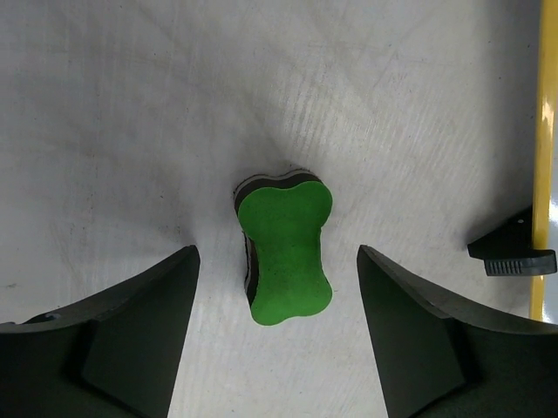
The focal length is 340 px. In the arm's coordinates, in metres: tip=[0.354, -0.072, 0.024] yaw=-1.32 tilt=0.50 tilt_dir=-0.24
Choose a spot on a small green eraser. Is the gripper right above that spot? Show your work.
Small green eraser: at (286, 253)
Going straight down, the gripper lands at: (277, 253)
Gap right in the image ≈ 0.003 m
Gap up in the image ≈ 0.000 m
Image right, in the arm's axes = (cos(yaw), sin(yaw)) = (cos(-1.32), sin(-1.32)) = (0.248, -0.969)
Image up, in the arm's axes = (-sin(yaw), cos(yaw)) = (0.969, 0.248)
Move = gap right × image right + gap up × image up = 0.003 × (0.248, -0.969) + 0.000 × (0.969, 0.248) = (0.001, -0.003) m
Target = tip + move = (0.354, -0.072) + (0.001, -0.003) = (0.355, -0.075) m
Length of the move = √(0.001² + (-0.003)²) = 0.003 m
Lined up (within 0.02 m)? 0.003 < 0.02, so yes
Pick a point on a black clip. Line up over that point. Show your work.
Black clip: at (510, 253)
Going straight down, the gripper lands at: (277, 253)
Gap right in the image ≈ 0.123 m
Gap up in the image ≈ -0.015 m
Image right, in the arm's axes = (cos(yaw), sin(yaw)) = (cos(-1.32), sin(-1.32)) = (0.248, -0.969)
Image up, in the arm's axes = (-sin(yaw), cos(yaw)) = (0.969, 0.248)
Move = gap right × image right + gap up × image up = 0.123 × (0.248, -0.969) + (-0.015) × (0.969, 0.248) = (0.016, -0.123) m
Target = tip + move = (0.354, -0.072) + (0.016, -0.123) = (0.370, -0.195) m
Length of the move = √(0.016² + (-0.123)²) = 0.124 m
Lined up to begin with (within 0.02 m)? 0.124 ≥ 0.02, so no
